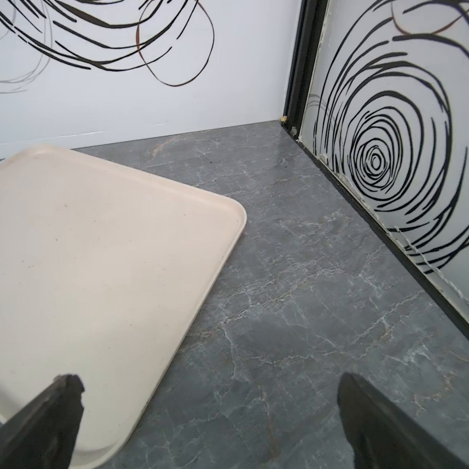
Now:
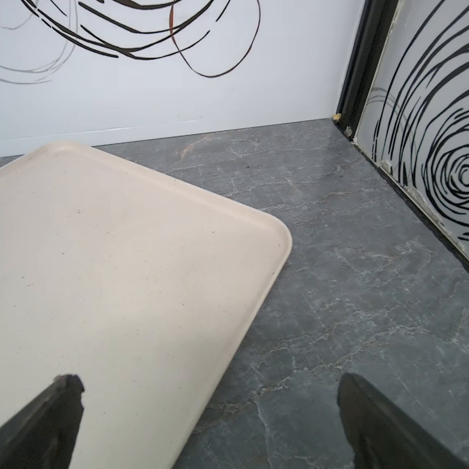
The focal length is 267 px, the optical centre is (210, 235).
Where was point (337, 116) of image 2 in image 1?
[284, 118]
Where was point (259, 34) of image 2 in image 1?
[215, 49]
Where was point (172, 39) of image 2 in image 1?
[139, 53]
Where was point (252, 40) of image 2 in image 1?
[208, 55]
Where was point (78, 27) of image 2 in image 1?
[53, 42]
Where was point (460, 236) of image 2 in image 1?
[375, 208]
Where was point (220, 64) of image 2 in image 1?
[183, 75]
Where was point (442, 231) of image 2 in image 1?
[363, 206]
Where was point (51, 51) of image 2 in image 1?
[27, 63]
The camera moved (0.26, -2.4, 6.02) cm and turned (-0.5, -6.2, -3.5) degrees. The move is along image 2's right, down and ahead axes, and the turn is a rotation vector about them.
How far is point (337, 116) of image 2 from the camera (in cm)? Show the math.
Same point in image 1: (284, 118)
Lens distortion: small, but non-square pixels can throw off triangulation
Depth by eye: about 44.4 cm
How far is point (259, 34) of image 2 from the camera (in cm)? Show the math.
Same point in image 1: (215, 49)
Lens distortion: small, but non-square pixels can throw off triangulation
Depth by eye: about 37.2 cm
